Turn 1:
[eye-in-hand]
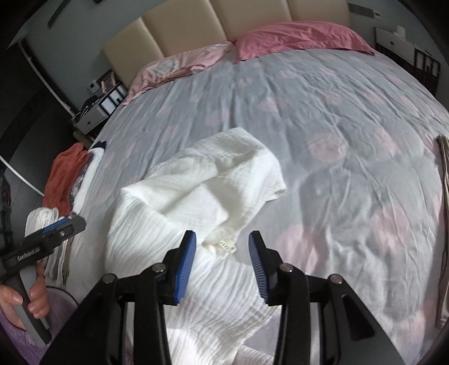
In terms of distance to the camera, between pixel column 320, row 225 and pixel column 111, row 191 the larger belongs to pixel column 111, row 191.
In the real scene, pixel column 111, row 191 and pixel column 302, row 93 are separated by 57.9 centimeters, point to point.
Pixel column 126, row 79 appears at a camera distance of 103.4 centimeters.
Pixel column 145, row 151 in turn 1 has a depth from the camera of 45.6 centimeters.
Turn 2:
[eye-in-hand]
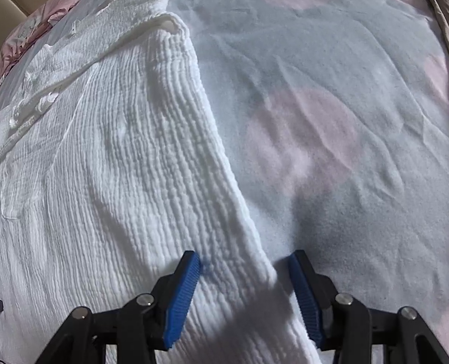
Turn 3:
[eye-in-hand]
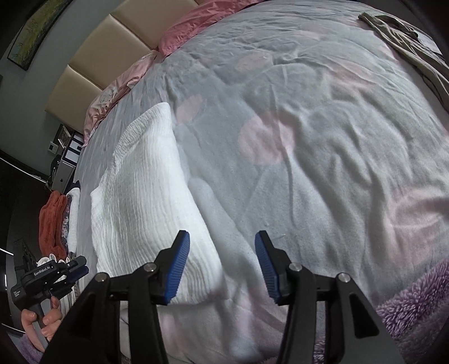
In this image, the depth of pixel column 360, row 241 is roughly 9.9 centimeters.
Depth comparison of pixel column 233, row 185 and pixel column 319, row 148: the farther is pixel column 233, row 185.
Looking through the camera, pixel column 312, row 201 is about 13.3 centimeters away.
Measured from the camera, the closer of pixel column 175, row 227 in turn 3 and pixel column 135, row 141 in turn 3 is pixel column 175, row 227 in turn 3.
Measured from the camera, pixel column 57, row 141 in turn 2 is 21.8 centimeters away.
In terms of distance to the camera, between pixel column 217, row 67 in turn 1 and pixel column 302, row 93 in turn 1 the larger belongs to pixel column 217, row 67 in turn 1.
